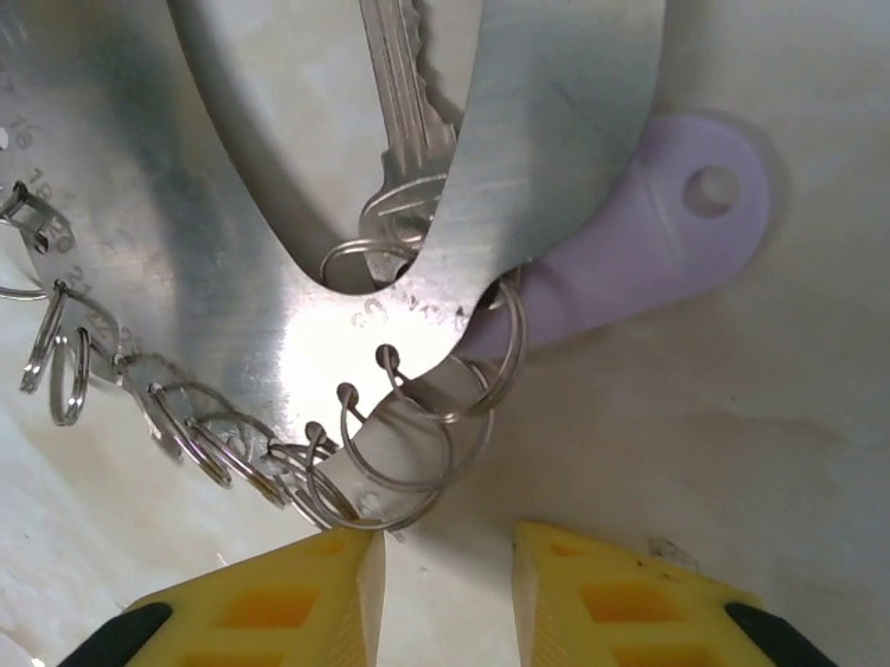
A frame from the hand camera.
The gripper should point straight at the silver key. How far must it move in each in-plane direction (cm)?
Left 0.4 centimetres; up 6.2 centimetres.
